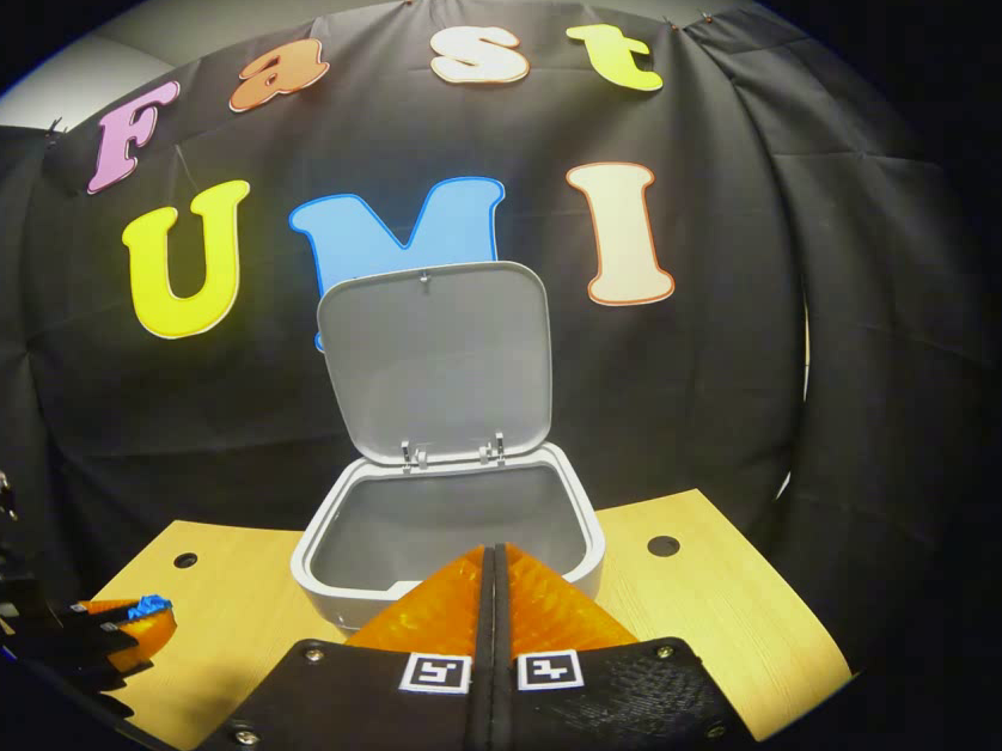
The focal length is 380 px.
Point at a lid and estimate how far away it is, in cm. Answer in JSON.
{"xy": [437, 333], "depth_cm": 31.6}
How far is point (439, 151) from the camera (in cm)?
53.1
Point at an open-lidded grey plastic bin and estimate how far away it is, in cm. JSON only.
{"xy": [458, 482], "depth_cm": 36.5}
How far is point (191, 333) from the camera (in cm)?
53.1
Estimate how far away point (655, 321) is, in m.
0.65
